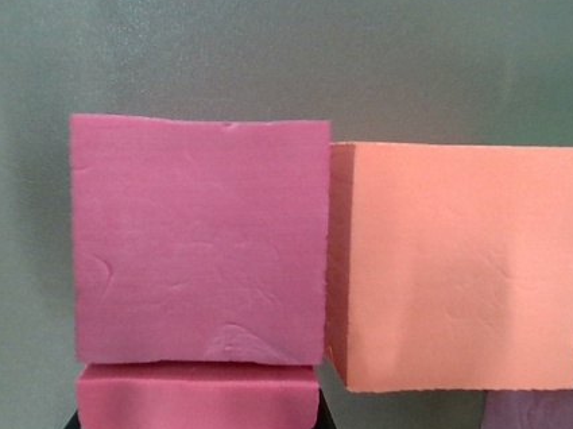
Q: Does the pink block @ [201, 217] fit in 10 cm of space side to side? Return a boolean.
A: True
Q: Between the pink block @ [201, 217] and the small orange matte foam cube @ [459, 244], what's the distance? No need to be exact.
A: 6 cm.
